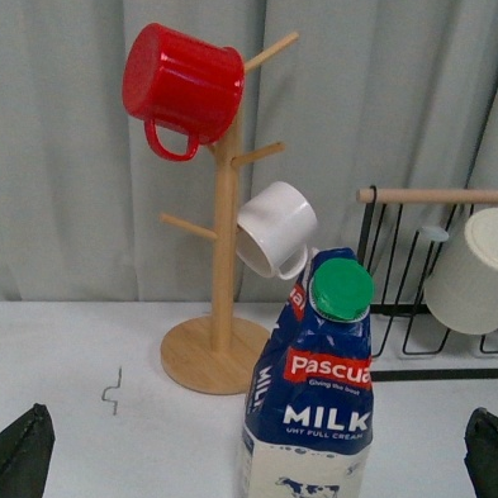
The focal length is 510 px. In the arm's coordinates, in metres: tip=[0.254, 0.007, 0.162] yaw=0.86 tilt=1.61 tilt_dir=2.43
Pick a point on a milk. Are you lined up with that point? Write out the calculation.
Milk: at (308, 432)
Spot straight below the gripper: below the image
Gap right in the image ≈ 0.052 m
Gap up in the image ≈ 0.129 m
Image right, in the arm's axes = (cos(yaw), sin(yaw)) = (cos(0.86), sin(0.86)) = (0.652, 0.758)
Image up, in the arm's axes = (-sin(yaw), cos(yaw)) = (-0.758, 0.652)
Move = gap right · image right + gap up · image up = 0.052 · (0.652, 0.758) + 0.129 · (-0.758, 0.652) = (-0.064, 0.124) m
Goal = tip + move = (0.254, 0.007) + (-0.064, 0.124) = (0.190, 0.131) m
Distance to move = √((-0.064)² + 0.124²) = 0.140 m
Lined up (within 0.02 m)? 0.140 ≥ 0.02, so no
